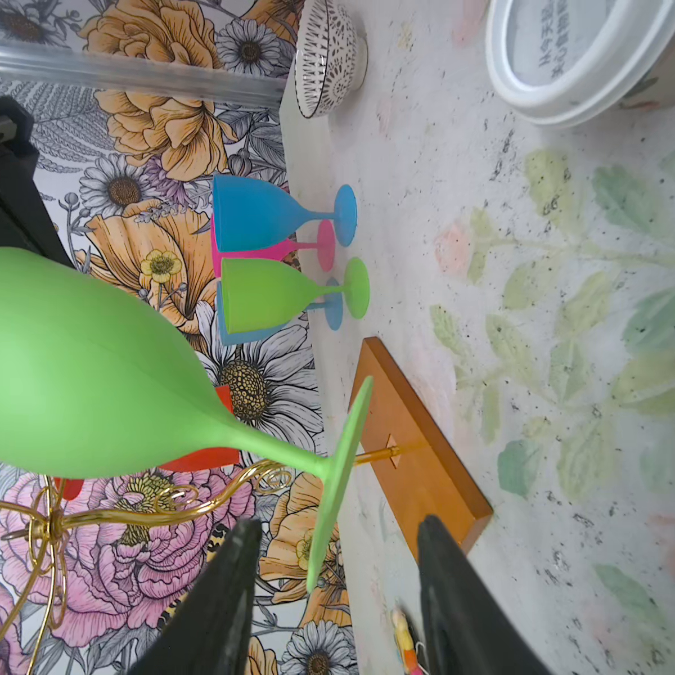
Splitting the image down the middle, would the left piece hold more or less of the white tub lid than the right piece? Less
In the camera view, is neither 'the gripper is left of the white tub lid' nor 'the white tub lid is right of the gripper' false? Yes
